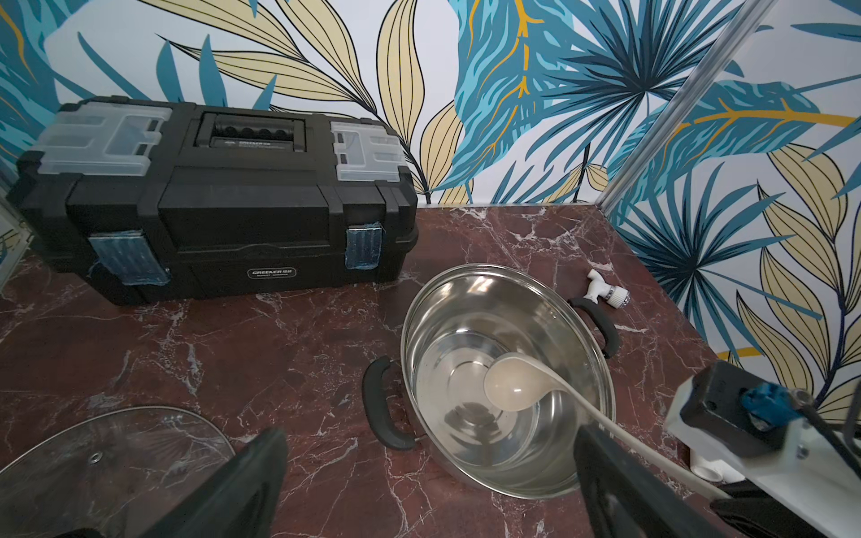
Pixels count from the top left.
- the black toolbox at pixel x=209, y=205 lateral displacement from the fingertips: left 23.6 centimetres
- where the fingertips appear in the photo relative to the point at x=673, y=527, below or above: above
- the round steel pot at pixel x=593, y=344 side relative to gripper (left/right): right
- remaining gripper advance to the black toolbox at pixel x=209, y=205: 25.3 centimetres
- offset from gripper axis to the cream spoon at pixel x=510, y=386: right 9.9 centimetres / down 20.4 centimetres
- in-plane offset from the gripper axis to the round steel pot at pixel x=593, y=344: right 21.4 centimetres / down 17.4 centimetres
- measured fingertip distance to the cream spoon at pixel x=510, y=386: 30.8 centimetres
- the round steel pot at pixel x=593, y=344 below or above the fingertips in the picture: above
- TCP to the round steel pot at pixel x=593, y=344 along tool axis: 24.7 centimetres
